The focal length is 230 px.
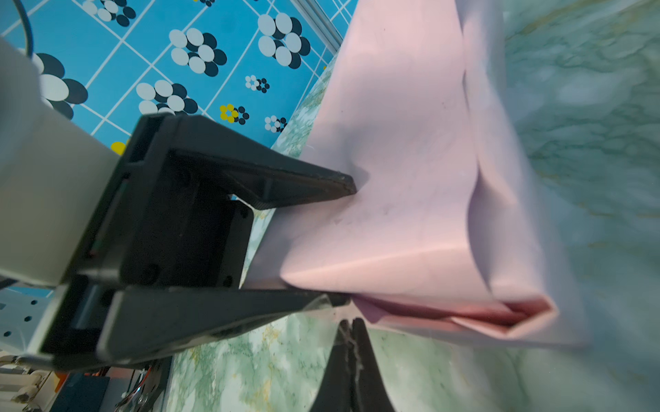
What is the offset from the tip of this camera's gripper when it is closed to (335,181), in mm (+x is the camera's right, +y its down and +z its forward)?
(-5, -58, 13)

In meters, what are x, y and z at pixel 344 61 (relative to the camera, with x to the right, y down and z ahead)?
(-0.003, -0.081, 0.144)

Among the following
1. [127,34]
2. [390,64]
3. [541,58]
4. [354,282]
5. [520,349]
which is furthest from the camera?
[127,34]

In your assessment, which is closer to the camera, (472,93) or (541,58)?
(472,93)

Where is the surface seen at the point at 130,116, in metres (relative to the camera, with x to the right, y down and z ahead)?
(-0.522, -0.186, 0.544)

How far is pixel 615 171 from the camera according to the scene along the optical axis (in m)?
0.108

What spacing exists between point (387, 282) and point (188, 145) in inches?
3.80

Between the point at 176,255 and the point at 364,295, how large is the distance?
83 mm

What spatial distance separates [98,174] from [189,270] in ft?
0.167

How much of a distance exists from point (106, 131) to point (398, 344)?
74.9 cm

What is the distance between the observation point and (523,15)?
0.203 meters

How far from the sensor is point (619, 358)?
8.1cm

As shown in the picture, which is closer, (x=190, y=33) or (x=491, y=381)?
(x=491, y=381)

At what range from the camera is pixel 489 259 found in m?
0.052

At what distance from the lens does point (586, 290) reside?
95 mm

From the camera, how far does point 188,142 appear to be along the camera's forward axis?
3.86 inches

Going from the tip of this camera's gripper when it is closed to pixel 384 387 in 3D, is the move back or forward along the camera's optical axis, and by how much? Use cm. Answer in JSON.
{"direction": "back", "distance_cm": 3.4}

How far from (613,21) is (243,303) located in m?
0.255

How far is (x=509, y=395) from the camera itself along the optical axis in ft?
0.314

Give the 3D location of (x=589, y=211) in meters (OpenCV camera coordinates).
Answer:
(0.112, 0.005, 0.107)

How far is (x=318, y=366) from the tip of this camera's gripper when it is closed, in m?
0.101

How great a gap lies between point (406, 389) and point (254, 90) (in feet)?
2.380

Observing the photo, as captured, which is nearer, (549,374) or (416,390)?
(549,374)

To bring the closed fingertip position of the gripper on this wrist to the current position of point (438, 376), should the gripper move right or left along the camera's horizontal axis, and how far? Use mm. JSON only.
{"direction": "right", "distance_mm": 46}

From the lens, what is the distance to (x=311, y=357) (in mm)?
177

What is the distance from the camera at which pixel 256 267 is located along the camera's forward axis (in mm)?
117

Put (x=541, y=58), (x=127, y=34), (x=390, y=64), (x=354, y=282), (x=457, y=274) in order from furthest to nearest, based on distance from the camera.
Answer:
(x=127, y=34) > (x=541, y=58) > (x=390, y=64) > (x=354, y=282) > (x=457, y=274)
